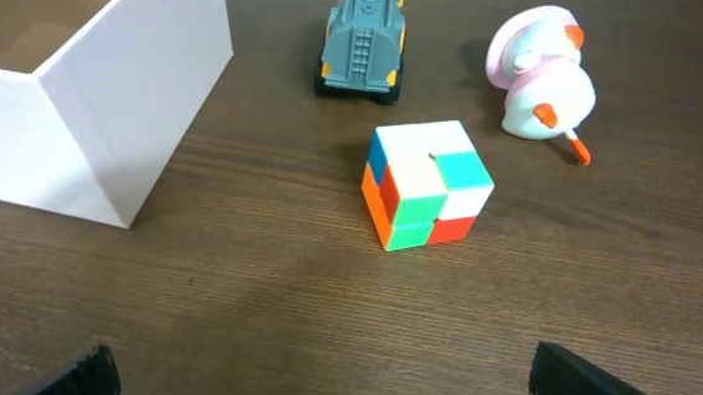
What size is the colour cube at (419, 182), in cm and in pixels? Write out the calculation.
Physical span ≈ 7.1 cm
Opposite edges: (363, 192), (487, 172)
Apparent span = sqrt((487 - 363)^2 + (192 - 172)^2) = 126 px
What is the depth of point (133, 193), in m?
0.239
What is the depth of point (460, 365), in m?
0.199
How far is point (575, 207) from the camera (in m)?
0.260
